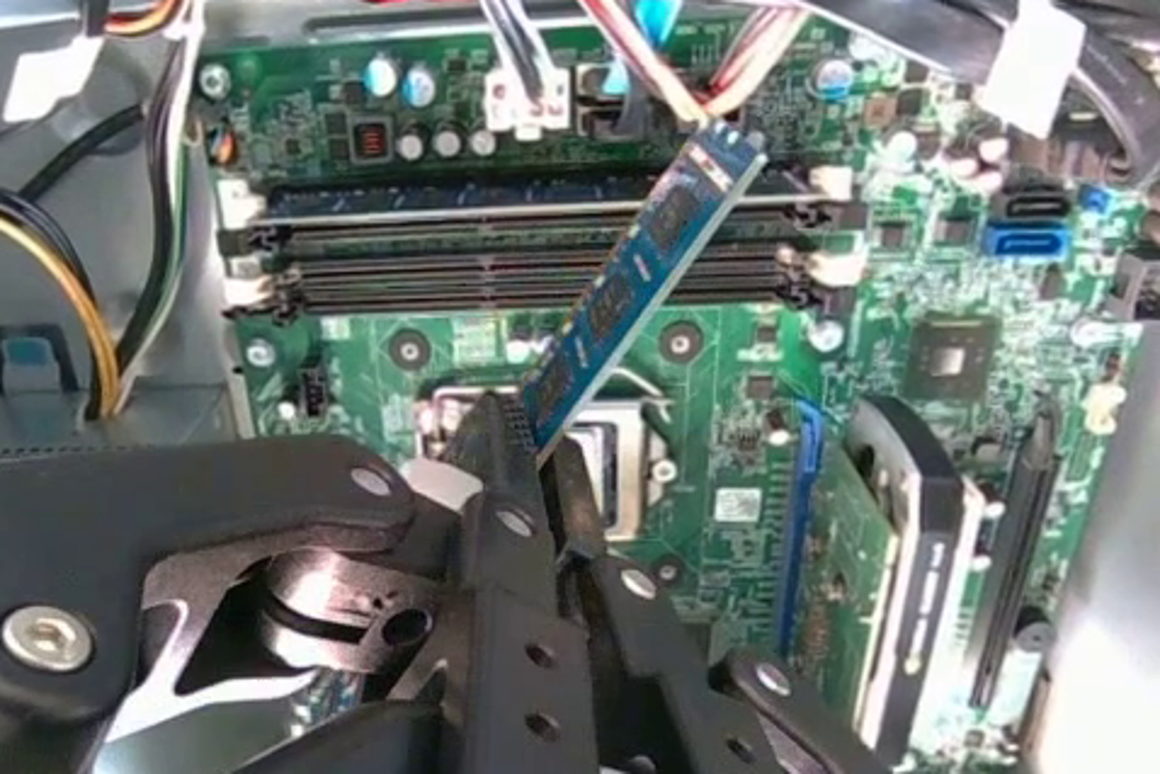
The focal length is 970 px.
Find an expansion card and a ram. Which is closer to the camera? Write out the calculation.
Expansion card: at (908, 581), depth ≈ 21.4 cm
Ram: at (641, 277), depth ≈ 15.8 cm
Compare the depths: 15.8 < 21.4
Closer to the camera: ram
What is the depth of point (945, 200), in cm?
23.9
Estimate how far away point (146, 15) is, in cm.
21.3
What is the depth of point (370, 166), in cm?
24.6
